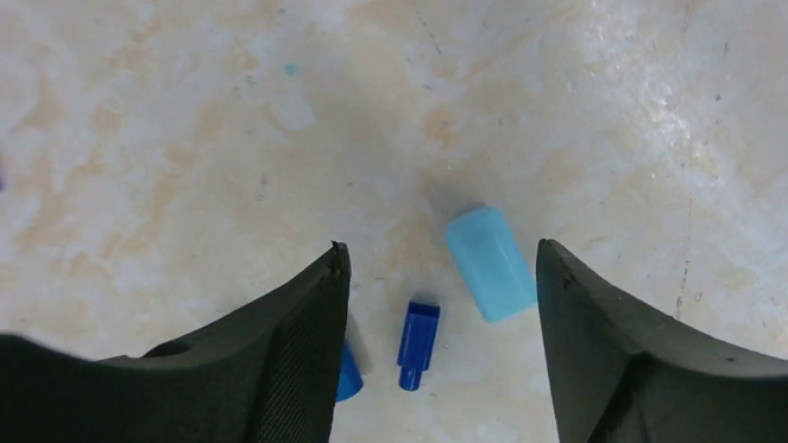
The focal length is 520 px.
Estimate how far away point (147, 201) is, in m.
0.204
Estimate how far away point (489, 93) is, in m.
0.193
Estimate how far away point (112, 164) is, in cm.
20.2
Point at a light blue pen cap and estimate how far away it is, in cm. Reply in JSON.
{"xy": [481, 245], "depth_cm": 18.5}
